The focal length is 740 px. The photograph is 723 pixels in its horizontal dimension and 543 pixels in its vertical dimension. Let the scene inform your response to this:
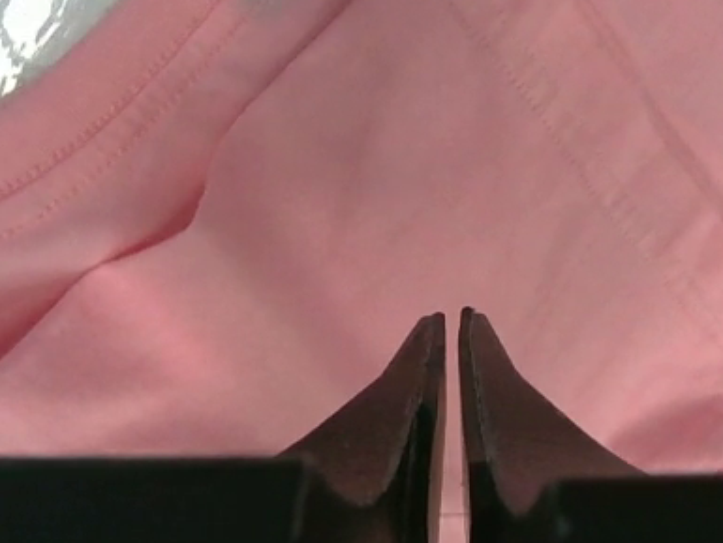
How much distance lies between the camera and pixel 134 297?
0.587 ft

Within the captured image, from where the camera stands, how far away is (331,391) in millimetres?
201

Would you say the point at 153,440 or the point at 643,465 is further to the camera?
the point at 643,465

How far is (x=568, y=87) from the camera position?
0.18m

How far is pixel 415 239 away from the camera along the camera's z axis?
0.19 meters

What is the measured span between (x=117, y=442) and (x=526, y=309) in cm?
11.1

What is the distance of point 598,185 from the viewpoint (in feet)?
0.63

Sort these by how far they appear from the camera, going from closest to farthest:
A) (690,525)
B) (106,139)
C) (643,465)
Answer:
(690,525) → (106,139) → (643,465)

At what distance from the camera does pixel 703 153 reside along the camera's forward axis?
19.4 centimetres

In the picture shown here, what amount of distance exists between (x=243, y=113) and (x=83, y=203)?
4.0 centimetres

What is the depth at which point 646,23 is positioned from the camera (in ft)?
0.58

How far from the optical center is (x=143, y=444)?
19.5 centimetres

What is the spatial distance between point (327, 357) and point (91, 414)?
58mm

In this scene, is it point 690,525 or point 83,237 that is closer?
point 690,525

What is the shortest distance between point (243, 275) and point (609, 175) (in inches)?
3.90

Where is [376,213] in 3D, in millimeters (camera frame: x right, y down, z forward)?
(4, -15, 184)

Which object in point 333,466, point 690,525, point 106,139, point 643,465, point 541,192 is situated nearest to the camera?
point 690,525

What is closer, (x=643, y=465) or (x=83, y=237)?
(x=83, y=237)

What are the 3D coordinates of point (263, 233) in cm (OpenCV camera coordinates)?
(-2.3, -0.9, 18.1)

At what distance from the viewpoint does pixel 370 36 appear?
0.17m

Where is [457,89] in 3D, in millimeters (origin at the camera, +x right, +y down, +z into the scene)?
(23, -44, 175)

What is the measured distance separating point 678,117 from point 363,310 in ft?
0.33

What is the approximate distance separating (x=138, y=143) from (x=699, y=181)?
0.483 ft
